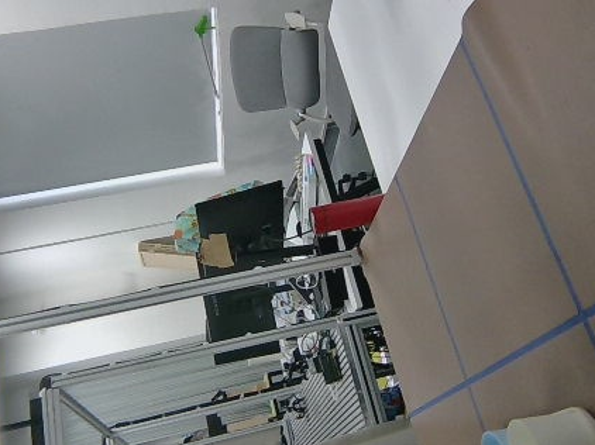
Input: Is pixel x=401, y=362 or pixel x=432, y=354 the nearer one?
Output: Pixel x=432, y=354.
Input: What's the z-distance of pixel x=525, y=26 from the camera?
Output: Approximately 0.73 meters.
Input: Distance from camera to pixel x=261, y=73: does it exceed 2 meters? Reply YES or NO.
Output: YES.
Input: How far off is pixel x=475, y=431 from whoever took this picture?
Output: Approximately 1.11 meters.
